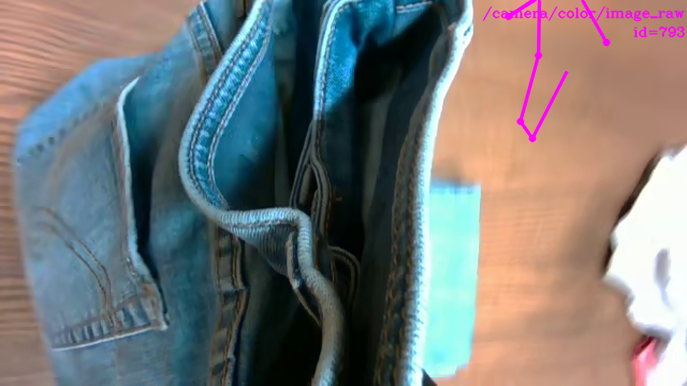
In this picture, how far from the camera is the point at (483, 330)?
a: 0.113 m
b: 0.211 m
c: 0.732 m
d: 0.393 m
d
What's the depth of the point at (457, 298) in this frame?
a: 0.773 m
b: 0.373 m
b
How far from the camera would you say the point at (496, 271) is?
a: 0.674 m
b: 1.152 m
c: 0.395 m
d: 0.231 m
c
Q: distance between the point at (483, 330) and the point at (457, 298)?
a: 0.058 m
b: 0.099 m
a
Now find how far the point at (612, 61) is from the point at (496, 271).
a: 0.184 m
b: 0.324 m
b
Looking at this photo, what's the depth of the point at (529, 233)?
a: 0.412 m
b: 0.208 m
a
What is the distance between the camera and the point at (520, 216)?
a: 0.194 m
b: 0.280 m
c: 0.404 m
c
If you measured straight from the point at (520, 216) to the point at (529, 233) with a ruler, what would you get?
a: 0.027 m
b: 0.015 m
a
